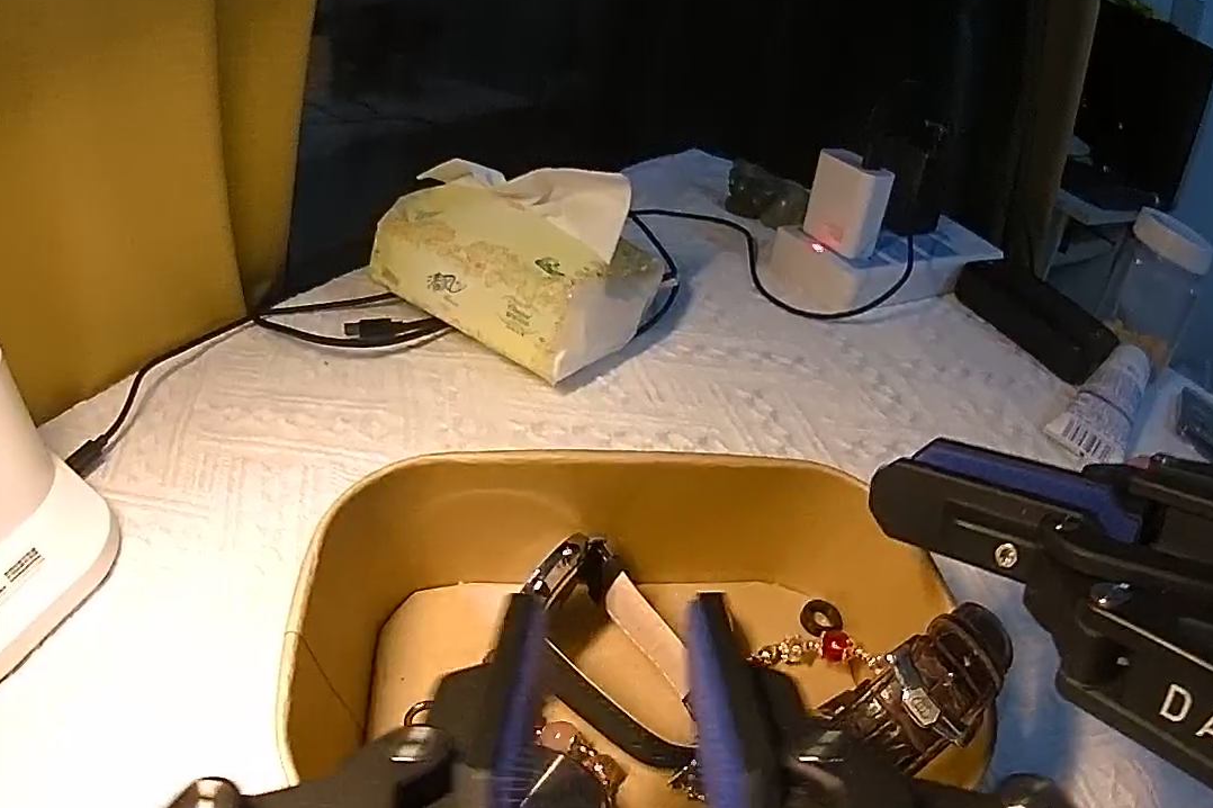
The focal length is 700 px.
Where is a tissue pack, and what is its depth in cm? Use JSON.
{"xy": [532, 266], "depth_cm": 28.5}
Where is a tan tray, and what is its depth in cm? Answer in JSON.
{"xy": [420, 556], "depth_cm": 20.1}
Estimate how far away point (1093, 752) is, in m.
0.18
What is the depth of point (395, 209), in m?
0.31
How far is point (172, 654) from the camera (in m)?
0.18
